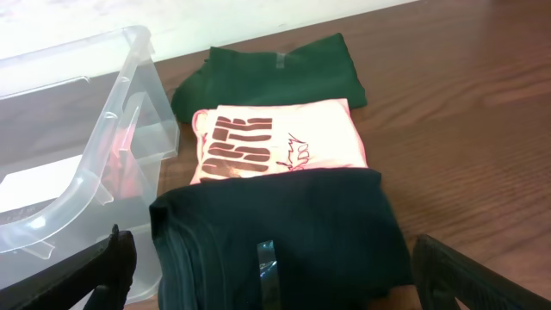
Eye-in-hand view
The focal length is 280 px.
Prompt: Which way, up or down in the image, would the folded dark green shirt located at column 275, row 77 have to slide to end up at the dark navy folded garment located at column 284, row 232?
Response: Down

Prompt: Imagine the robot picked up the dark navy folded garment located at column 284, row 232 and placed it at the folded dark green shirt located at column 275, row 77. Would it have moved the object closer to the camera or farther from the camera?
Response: Farther

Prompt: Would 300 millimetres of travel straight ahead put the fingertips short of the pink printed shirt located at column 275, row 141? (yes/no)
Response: No

